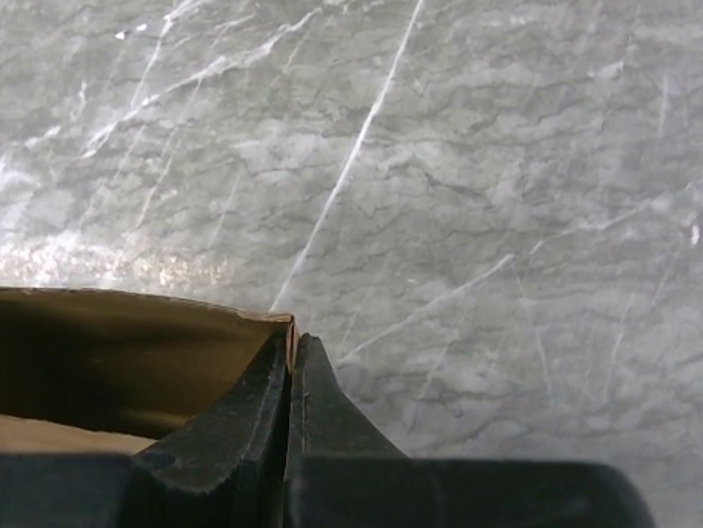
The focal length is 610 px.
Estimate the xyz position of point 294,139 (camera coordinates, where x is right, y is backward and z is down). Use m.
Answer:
(-0.026, -0.279, -0.057)

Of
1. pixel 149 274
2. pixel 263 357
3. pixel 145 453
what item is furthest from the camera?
pixel 149 274

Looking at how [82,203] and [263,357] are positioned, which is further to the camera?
[82,203]

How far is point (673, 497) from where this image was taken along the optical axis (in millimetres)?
264

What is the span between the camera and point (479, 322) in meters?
0.271

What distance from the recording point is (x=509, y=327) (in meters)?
0.271

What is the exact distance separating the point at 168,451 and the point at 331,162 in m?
0.213

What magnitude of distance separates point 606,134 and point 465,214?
0.249ft

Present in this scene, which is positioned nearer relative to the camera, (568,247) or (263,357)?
(263,357)

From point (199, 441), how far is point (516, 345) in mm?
210

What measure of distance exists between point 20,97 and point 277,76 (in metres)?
0.122

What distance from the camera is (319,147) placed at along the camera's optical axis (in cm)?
27.9

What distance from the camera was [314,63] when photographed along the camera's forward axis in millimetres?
284

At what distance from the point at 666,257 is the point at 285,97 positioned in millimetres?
187

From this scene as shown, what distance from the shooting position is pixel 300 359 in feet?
0.412

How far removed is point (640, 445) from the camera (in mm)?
266

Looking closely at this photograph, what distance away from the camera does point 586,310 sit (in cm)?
27.3

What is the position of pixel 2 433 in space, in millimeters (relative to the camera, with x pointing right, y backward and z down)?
(-97, -161, 47)

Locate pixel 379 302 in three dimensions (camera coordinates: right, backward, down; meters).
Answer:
(0.012, -0.270, 0.017)

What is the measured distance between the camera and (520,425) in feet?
0.871

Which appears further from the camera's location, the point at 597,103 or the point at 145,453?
the point at 597,103

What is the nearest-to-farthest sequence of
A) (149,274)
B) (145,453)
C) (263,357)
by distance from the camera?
1. (145,453)
2. (263,357)
3. (149,274)

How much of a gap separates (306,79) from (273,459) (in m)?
0.235
